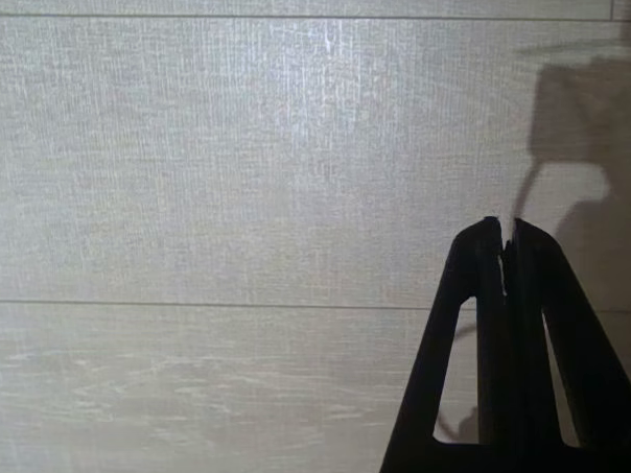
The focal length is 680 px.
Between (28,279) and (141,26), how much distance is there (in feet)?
0.668

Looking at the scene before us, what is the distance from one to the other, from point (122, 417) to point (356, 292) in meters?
0.215

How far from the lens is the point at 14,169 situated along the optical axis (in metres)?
0.511

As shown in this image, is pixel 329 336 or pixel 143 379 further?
pixel 143 379

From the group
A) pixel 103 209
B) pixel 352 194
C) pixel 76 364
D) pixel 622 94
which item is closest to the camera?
pixel 622 94

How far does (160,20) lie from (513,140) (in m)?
0.237

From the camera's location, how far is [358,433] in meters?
0.522

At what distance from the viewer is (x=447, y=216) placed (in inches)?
18.05

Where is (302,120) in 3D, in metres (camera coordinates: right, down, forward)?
(-0.006, -0.076, 0.460)

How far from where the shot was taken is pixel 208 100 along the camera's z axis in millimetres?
469

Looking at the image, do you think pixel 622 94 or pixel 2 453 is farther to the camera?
pixel 2 453

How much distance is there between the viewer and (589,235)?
44.1 cm

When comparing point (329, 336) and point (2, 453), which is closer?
point (329, 336)

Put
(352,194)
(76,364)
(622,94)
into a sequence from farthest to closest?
(76,364)
(352,194)
(622,94)

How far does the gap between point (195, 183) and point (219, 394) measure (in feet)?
0.535

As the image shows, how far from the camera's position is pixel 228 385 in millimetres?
531

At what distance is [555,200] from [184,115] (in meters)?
0.253

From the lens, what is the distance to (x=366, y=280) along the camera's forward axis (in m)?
0.483

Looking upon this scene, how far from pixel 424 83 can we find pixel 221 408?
0.948ft

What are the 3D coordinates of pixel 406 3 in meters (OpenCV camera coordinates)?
(0.058, -0.145, 0.425)

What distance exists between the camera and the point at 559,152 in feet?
1.413

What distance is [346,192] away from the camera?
0.468m

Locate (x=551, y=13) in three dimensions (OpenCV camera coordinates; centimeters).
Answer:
(14.6, -13.9, 40.8)
